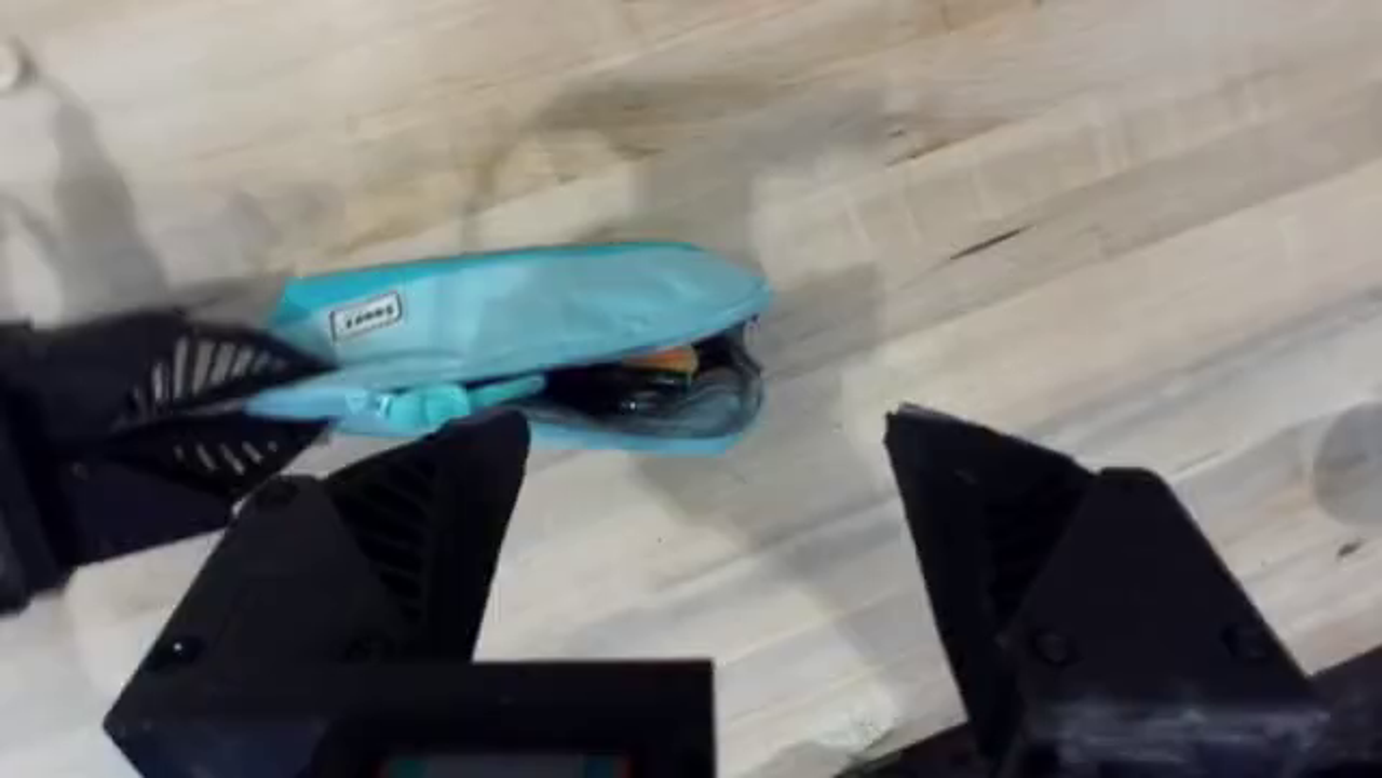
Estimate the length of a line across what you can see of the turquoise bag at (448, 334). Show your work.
Real size: about 22.0 cm
Endpoints: (269, 324), (745, 352)
Apparent size = sqrt((745 - 269)^2 + (352 - 324)^2) = 477 px
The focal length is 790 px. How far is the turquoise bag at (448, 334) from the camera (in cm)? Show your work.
Distance from the camera = focal length * real size / apparent size = 790 * 22.0 / 477 = 36.4 cm
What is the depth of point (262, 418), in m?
0.31
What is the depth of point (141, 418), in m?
0.28
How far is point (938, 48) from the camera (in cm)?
42.2
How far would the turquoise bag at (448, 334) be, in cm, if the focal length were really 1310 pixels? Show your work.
Distance from the camera = focal length * real size / apparent size = 1310 * 22.0 / 477 = 60.4 cm
